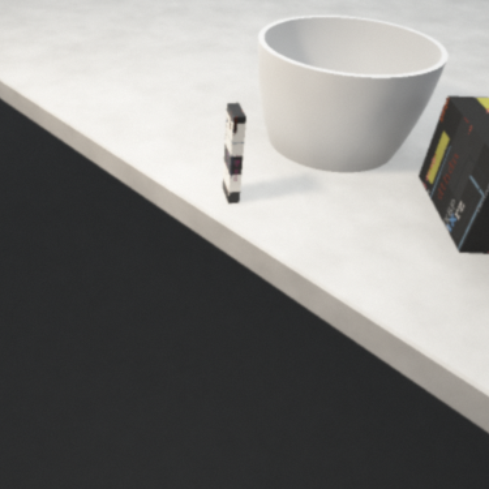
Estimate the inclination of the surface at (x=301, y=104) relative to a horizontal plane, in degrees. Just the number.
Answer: 82
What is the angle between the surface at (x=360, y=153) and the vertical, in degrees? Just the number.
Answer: 16
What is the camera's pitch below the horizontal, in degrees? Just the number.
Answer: 39
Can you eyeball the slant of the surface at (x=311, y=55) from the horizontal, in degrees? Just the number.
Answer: 81
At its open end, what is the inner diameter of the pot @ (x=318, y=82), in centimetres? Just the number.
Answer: 15.5
